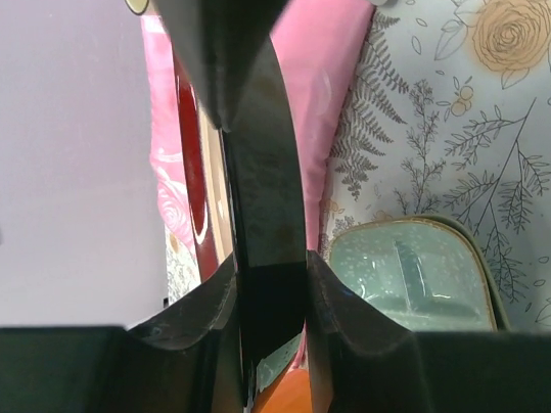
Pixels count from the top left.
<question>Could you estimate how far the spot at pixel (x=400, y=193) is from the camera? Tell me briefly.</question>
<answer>The z-distance from the camera to the spot at pixel (x=400, y=193) is 29.7 centimetres.</answer>
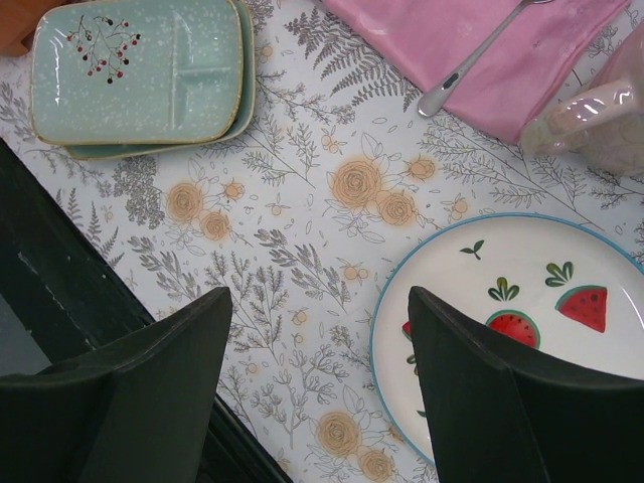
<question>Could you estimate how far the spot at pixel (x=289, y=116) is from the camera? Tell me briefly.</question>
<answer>The z-distance from the camera to the spot at pixel (x=289, y=116) is 36.1 centimetres.</answer>
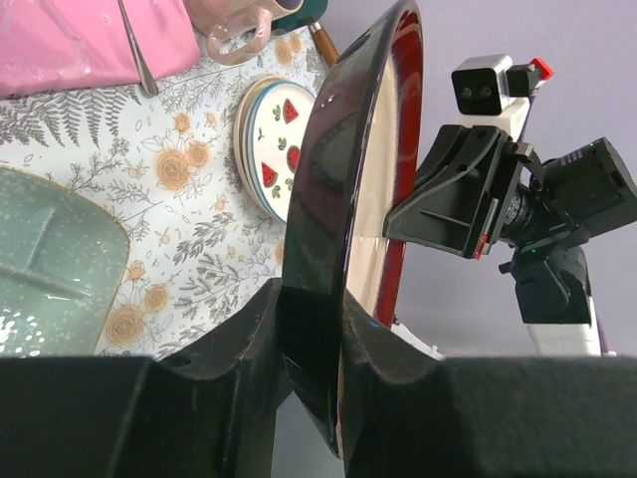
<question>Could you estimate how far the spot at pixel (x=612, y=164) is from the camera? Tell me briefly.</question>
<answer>The z-distance from the camera to the spot at pixel (x=612, y=164) is 30.0 centimetres.</answer>
